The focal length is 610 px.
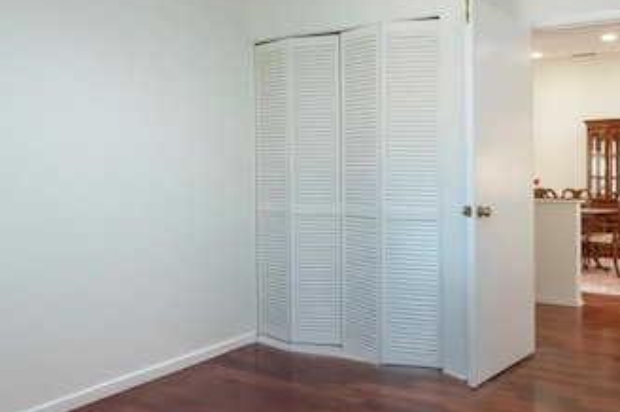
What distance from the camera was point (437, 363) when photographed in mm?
3663

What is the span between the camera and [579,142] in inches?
320

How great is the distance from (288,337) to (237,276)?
1.81ft

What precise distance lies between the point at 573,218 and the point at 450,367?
239 cm

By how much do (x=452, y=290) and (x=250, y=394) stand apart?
130cm

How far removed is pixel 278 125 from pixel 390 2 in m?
1.16

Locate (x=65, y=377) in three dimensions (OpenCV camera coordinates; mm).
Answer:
(-1247, 886, 3376)

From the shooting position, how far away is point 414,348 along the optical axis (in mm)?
3727

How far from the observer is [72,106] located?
338 cm

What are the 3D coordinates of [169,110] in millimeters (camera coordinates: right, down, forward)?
(-843, -589, 3877)

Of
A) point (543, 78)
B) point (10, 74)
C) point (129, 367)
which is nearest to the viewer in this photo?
point (10, 74)

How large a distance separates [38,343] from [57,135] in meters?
1.05

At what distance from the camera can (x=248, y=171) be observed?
4427 mm

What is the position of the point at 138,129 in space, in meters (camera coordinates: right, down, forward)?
(-0.97, -0.45, 3.70)

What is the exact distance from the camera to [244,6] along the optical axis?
4.40 meters

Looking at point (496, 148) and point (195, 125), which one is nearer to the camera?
point (496, 148)

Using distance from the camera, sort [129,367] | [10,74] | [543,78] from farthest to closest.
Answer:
[543,78] → [129,367] → [10,74]

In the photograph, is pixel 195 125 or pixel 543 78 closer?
pixel 195 125

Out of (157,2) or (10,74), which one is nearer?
(10,74)

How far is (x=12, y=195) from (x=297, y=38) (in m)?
2.00

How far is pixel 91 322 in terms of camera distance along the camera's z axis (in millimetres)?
3490

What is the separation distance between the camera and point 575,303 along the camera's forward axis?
5.12 metres

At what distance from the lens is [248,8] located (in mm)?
4424
